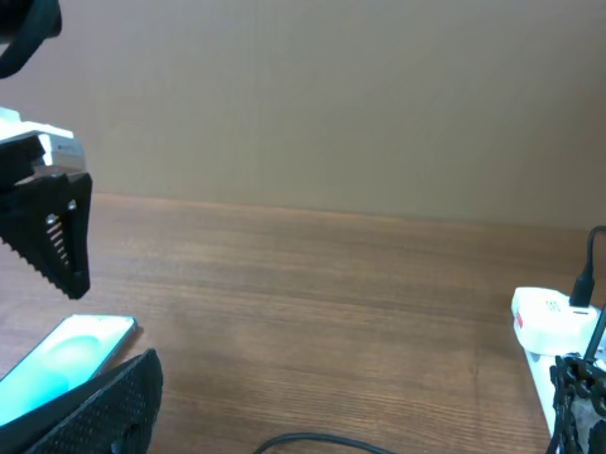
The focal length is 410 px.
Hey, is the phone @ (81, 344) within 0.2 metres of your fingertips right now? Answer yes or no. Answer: No.
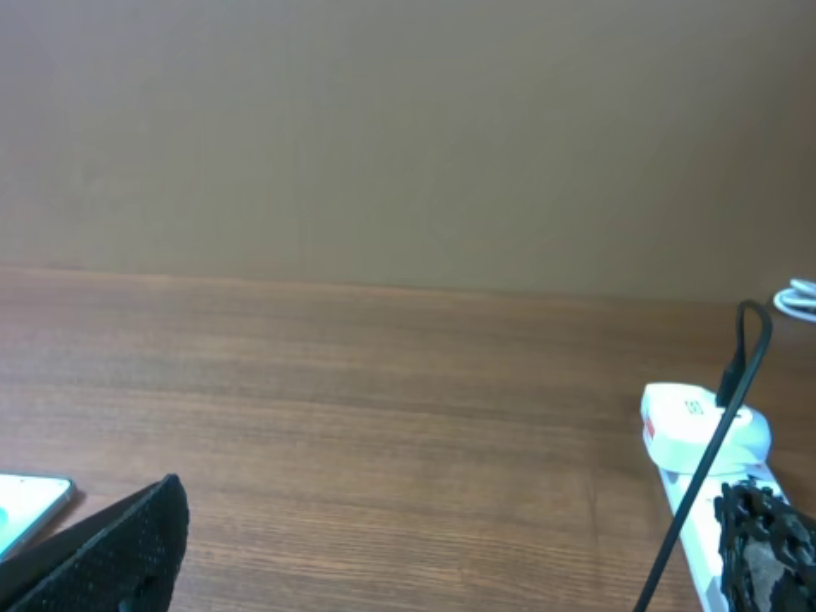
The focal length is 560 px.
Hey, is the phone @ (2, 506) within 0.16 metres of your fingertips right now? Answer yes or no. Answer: No.
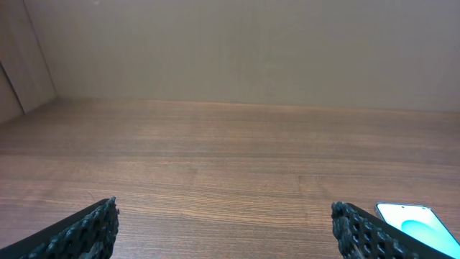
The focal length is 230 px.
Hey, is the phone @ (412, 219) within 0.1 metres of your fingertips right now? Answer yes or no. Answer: No.
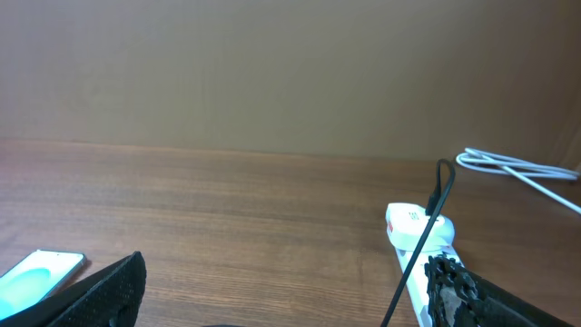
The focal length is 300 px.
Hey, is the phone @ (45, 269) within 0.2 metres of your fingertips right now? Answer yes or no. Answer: No.
